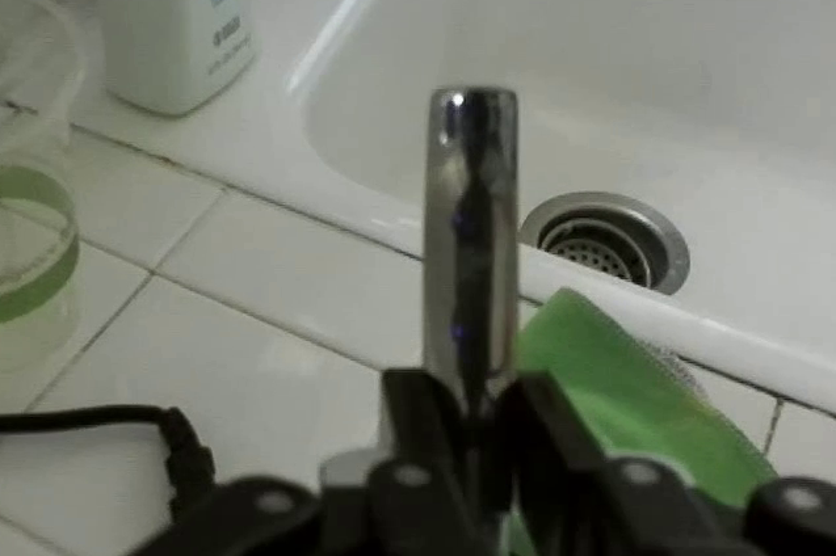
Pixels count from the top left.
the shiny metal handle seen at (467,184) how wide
0.6 inches
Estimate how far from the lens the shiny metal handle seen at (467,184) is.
6.5 inches
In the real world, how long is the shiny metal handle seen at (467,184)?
2.2 inches
